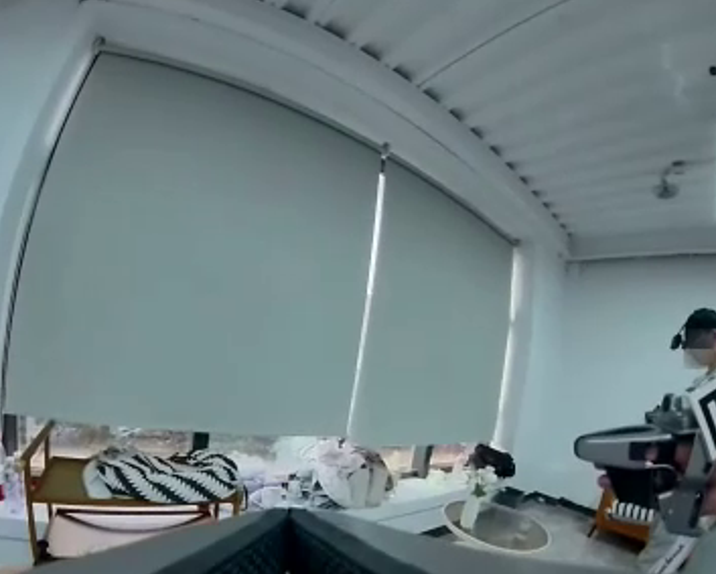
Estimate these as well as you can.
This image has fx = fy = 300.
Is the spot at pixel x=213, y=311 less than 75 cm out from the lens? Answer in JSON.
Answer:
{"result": false}
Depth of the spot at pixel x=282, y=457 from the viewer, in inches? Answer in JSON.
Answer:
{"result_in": 61.8}
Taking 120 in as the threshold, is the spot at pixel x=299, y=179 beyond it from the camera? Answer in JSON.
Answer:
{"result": false}
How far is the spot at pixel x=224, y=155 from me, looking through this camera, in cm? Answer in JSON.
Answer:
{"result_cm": 135.4}
